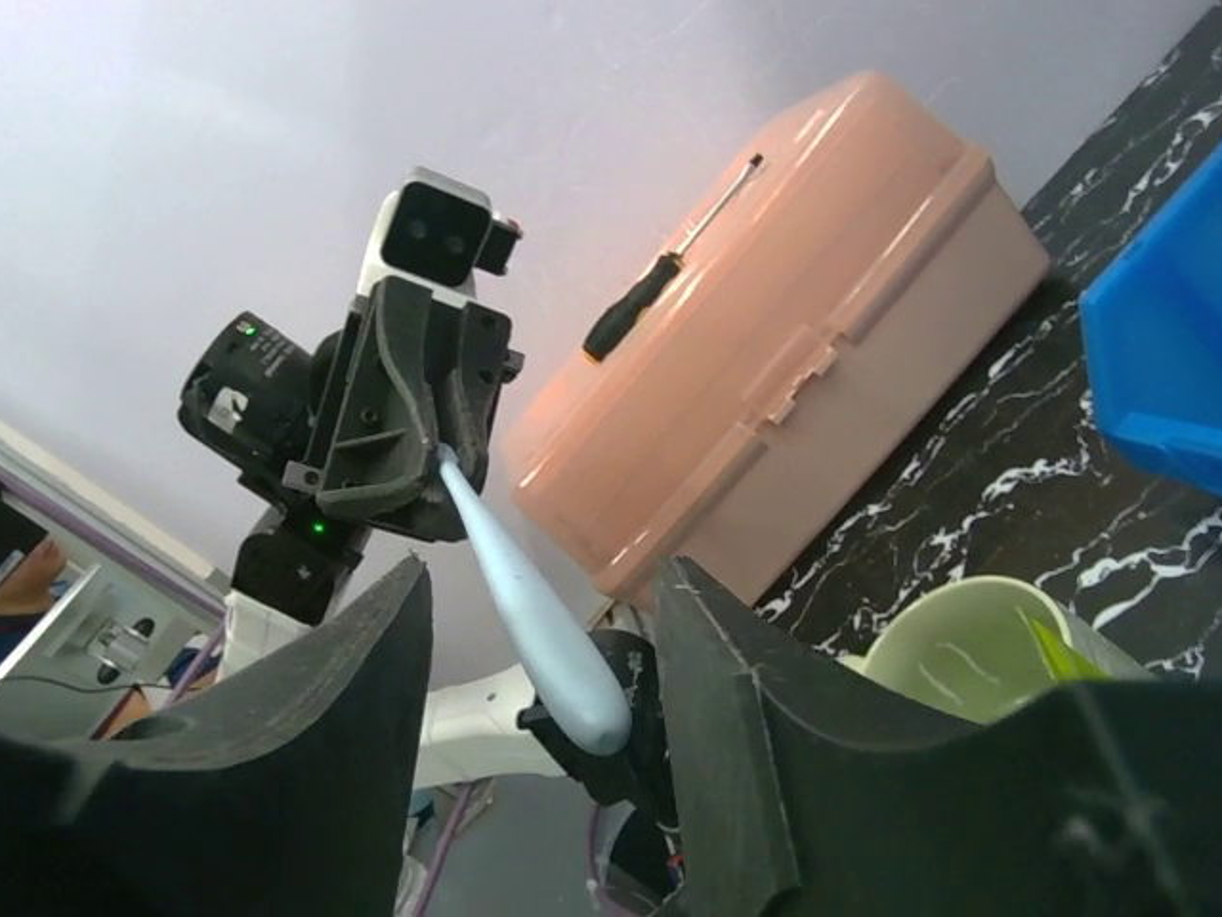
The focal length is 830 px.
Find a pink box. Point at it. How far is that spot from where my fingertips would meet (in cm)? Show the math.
Where the fingertips would meet: pixel (511, 565), depth ≈ 14.9 cm
Pink box: pixel (697, 447), depth ≈ 60.5 cm
Forward = object depth − fingertip depth = 60.5 − 14.9 = 45.6 cm
Right of the fingertips ≈ 11.2 cm
Down from the fingertips ≈ -3.1 cm
Straight-line distance = √(forward² + right² + down²) = √(45.6² + 11.2² + (-3.1)²) = 47.1 cm
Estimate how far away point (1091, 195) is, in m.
0.65
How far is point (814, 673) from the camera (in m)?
0.09
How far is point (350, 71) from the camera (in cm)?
70.7
